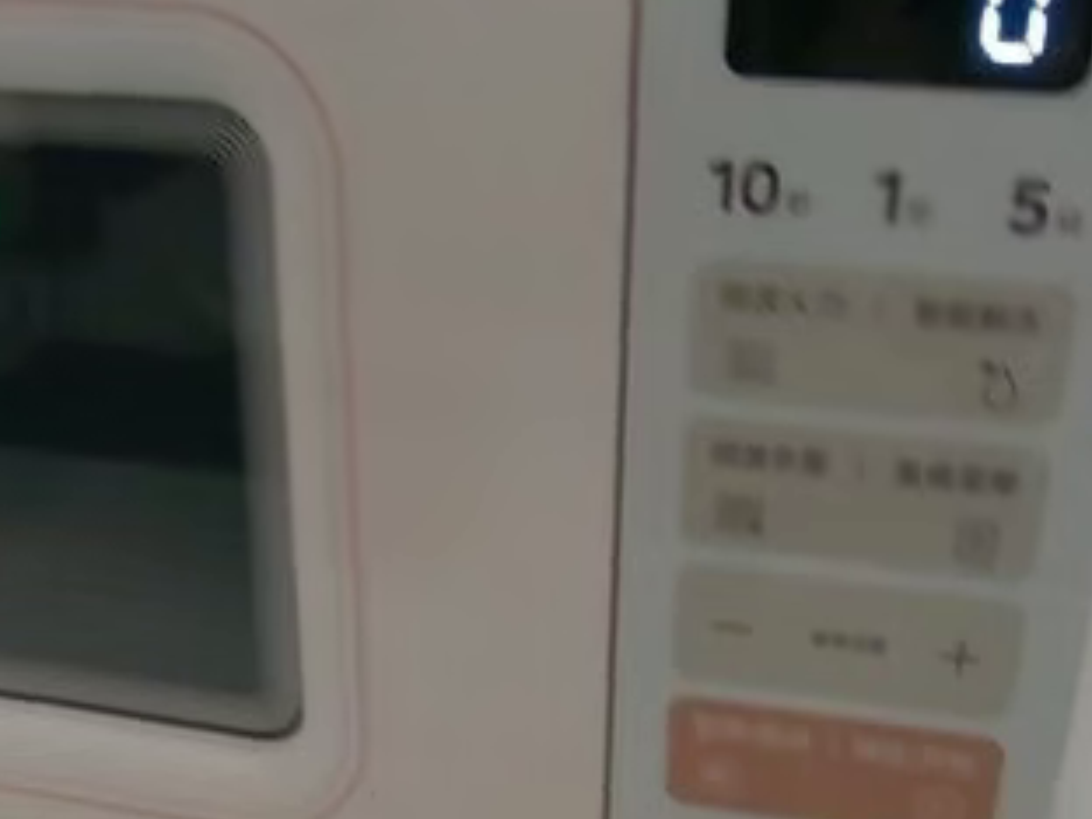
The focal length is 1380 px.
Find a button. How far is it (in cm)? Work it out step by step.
Position in the image: (841, 642)
Opposite edges: (677, 620), (1017, 663)
Size in pixels = √((1017 - 677)² + (663 - 620)²) = 343 px
True size ≈ 5.8 cm
Distance = focal length × true size / size in pixels = 1380 × 5.8 / 343 = 23.3 cm
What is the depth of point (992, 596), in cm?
22.8
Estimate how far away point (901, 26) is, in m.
0.20
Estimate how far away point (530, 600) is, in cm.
24.9
